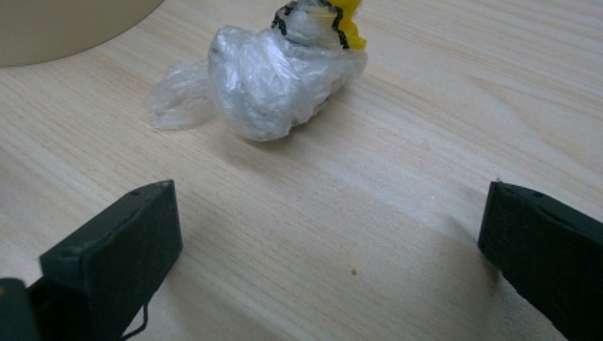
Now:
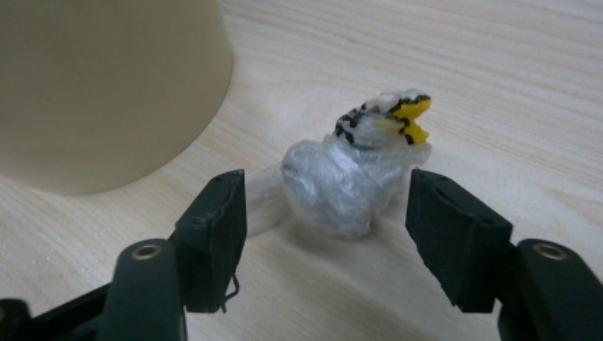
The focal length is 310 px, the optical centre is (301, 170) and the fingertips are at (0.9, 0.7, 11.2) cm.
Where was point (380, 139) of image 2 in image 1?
[312, 32]
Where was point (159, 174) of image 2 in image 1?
[92, 52]
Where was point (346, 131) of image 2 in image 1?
[280, 19]
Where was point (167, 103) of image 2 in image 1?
out of view
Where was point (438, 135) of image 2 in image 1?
[373, 32]
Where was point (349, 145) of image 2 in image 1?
[281, 36]
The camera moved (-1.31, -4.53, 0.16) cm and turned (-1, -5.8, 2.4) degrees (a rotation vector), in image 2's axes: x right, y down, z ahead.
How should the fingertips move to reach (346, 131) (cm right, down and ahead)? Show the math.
Same point in image 1: (280, 19)
Lens distortion: small
Without the rotation = (280, 19) rotated by (1, 5.8, -2.4) degrees = (305, 13)
Disparity in y = 13 − 131 = -118 px
Pixels from centre = 13 − 170 = -157 px
Depth = (focal length × move down − pixels from centre × move ahead) / disparity = (310 × (-4.53) − (-157) × 0.16) / (-118) = (-1404.3 − (-25.12)) / (-118) = -1379.18 / (-118) = 11.7 cm
Right of the camera = (x − centre x) × depth / focal length = (346 − 301) × 11.7 / 310 = 1.7 cm
Down from the camera = (y − centre y) × depth / focal length = (131 − 170) × 11.7 / 310 = -1.5 cm
From the fingertips = (right, down, depth) − fingertips = (1.7, -1.5, 11.7) − (0.9, 0.7, 11.2) = (0.8, -2.2, 0.5) cm
Would closing now pinch that exact spot? no
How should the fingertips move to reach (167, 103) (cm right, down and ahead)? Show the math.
Same point in image 1: out of view, so can't triangulate
Depth by eye ≈ 12.5 cm
Right of the camera = (x − centre x) × depth / focal length = (167 − 301) × 12.5 / 310 = -5.4 cm
Down from the camera = (y − centre y) × depth / focal length = (103 − 170) × 12.5 / 310 = -2.7 cm
From the fingertips = (right, down, depth) − fingertips = (-5.4, -2.7, 12.5) − (0.9, 0.7, 11.2) = (-6.3, -3.4, 1.3) cm
Would closing now pinch that exact spot? no
